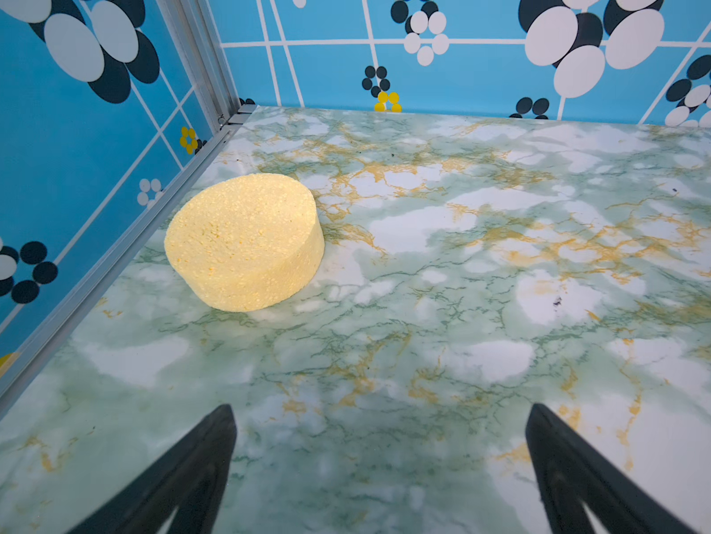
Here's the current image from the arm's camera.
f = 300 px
how much behind the yellow sponge at (245, 240) is the point at (416, 234)
1.5 in.
Depth to the point at (427, 261), please.
8.9 in.
What's the range from the camera to the point at (303, 390)?
7.0 in.
the depth at the point at (329, 172)?
11.9 in.
Are the camera and the point at (277, 481) separated by more than 9.1 in?
No.
Looking at this photo, would you say the point at (85, 231) is nearer to the camera than the point at (273, 290)?
No.
